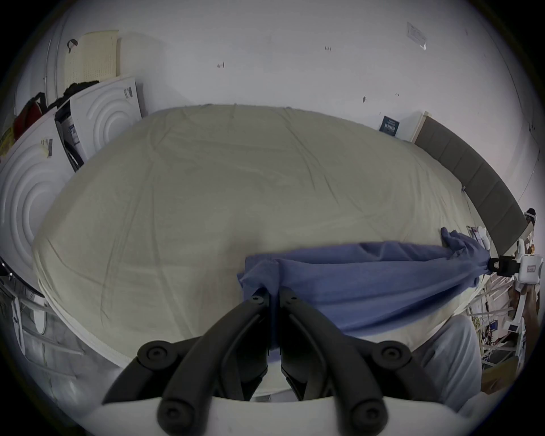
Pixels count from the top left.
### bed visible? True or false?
true

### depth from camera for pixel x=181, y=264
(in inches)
7.2

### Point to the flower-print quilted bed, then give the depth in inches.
flower-print quilted bed not found

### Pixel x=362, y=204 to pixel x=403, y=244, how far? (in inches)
4.5

